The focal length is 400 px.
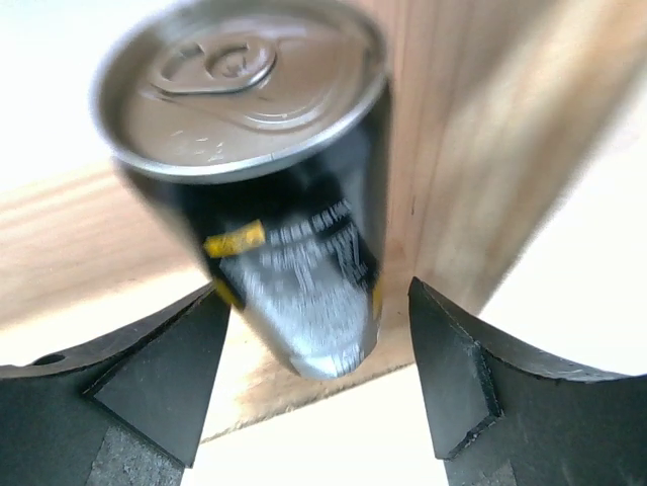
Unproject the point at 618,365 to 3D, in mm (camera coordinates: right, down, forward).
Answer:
(147, 64, 202)

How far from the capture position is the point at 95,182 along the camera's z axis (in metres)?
0.26

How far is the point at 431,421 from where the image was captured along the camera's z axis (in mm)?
114

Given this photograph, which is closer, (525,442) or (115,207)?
(525,442)

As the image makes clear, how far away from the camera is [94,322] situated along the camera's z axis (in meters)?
0.21

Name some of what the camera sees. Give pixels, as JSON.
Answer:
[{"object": "black can", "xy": [288, 223]}]

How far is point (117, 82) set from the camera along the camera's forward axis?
0.233 ft

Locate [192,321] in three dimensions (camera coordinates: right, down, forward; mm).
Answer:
(-39, 22, 111)

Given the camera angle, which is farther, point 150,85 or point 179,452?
point 179,452

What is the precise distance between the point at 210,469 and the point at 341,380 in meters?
0.07

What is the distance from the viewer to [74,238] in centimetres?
23.6

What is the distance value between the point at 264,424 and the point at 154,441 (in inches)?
3.89

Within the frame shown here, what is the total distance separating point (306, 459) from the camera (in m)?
0.17

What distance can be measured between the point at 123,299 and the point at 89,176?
0.10 m

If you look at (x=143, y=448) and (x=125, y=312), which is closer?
(x=143, y=448)

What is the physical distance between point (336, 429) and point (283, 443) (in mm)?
24

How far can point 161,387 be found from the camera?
0.301ft

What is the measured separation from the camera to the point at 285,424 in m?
0.18
